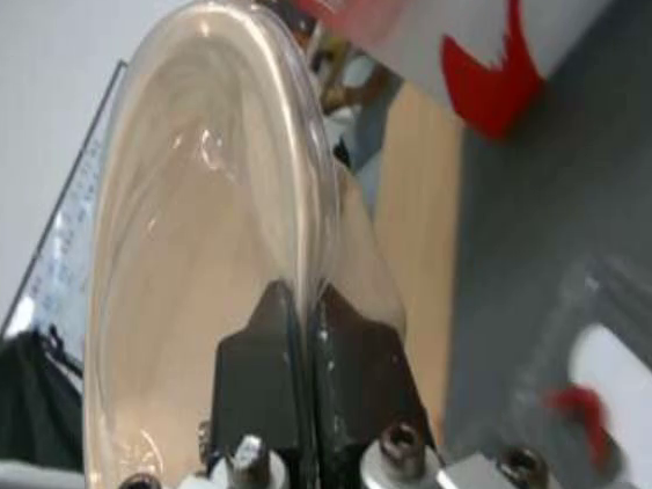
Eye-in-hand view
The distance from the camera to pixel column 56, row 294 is 2.401 metres.
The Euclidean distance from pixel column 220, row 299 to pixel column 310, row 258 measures 0.056 metres.
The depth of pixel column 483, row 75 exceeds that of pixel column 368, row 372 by 0.423 metres.
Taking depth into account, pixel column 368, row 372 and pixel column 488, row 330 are 0.404 metres apart.
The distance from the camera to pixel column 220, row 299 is 0.181 metres.
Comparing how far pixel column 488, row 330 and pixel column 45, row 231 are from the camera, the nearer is pixel column 488, row 330.
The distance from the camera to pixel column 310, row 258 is 0.135 metres.
